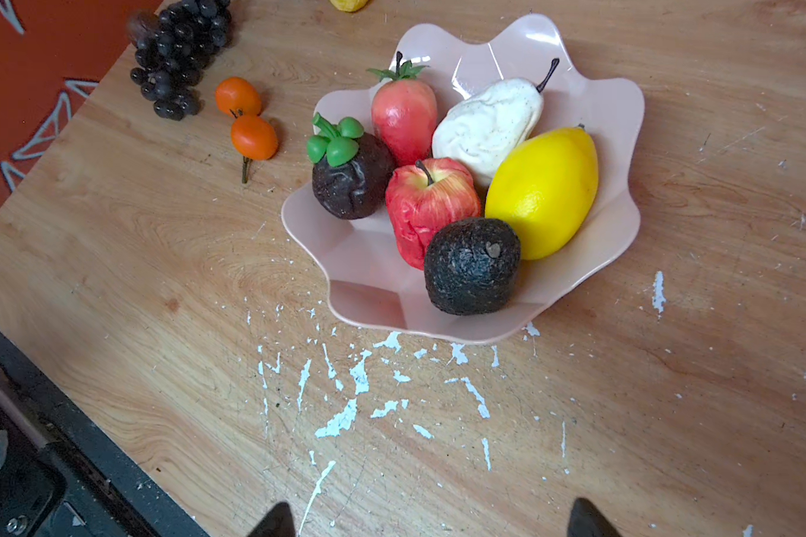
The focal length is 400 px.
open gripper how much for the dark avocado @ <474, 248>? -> I'd put it at 0.055 metres.
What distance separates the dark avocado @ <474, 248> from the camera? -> Looks like 0.210 metres.
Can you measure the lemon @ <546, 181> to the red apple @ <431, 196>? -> Close to 0.073 metres.
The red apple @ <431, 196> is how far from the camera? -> It's 0.262 metres away.
